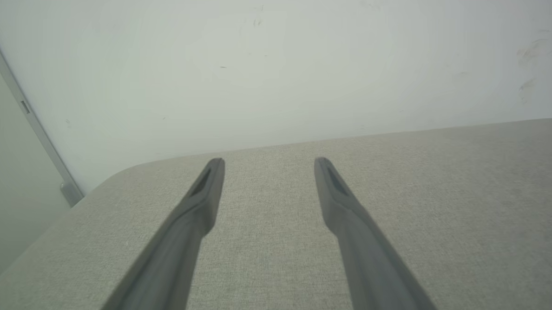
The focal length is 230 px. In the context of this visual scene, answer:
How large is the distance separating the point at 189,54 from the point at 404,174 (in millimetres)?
577

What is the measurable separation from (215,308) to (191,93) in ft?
1.86

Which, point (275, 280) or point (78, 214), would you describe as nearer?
point (275, 280)

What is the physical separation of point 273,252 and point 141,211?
228 millimetres

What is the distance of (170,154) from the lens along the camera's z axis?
740 mm

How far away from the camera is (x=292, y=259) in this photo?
9.50 inches

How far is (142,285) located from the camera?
60 mm

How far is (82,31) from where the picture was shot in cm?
56.9

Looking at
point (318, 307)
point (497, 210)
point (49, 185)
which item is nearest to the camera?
point (318, 307)

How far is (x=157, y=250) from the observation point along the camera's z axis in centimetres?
6.8

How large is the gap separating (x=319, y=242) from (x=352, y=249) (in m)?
0.20

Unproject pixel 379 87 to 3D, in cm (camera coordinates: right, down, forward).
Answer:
(29.2, -19.2, 62.5)

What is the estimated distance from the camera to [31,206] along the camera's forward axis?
663 millimetres

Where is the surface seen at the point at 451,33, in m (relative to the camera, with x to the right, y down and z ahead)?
(0.458, -0.317, 0.556)

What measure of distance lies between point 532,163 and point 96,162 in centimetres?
108.6

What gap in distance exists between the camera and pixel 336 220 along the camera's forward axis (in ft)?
0.26

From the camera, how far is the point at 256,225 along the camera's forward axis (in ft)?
0.94

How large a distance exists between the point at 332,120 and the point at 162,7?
1.763 ft

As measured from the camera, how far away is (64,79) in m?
0.63

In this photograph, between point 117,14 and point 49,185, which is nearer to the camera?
point 117,14

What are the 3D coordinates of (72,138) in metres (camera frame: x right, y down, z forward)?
(-0.660, -0.053, 0.722)

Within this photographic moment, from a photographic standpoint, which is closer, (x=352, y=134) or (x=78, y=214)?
(x=78, y=214)

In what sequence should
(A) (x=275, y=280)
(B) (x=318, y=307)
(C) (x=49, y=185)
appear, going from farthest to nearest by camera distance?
1. (C) (x=49, y=185)
2. (A) (x=275, y=280)
3. (B) (x=318, y=307)
